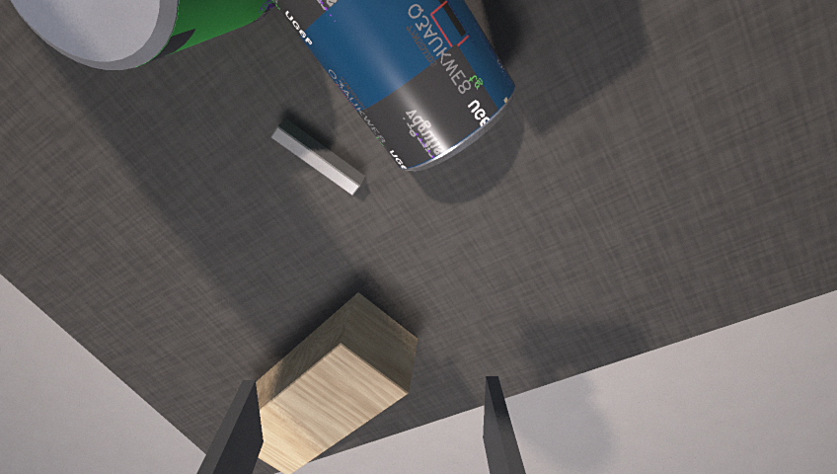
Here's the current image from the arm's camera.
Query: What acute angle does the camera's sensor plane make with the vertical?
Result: approximately 59 deg
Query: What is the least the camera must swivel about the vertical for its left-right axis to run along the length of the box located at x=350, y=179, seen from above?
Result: approximately 37 deg
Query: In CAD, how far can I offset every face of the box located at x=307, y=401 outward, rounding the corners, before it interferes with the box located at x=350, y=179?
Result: approximately 9 cm
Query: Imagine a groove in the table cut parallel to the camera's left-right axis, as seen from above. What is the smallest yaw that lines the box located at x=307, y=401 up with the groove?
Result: approximately 47 deg
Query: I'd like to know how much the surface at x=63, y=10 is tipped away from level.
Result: approximately 0 deg
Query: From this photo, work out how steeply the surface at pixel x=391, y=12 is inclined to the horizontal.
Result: approximately 20 deg
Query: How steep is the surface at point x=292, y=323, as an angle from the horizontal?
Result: approximately 0 deg
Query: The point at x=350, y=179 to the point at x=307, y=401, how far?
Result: approximately 17 cm
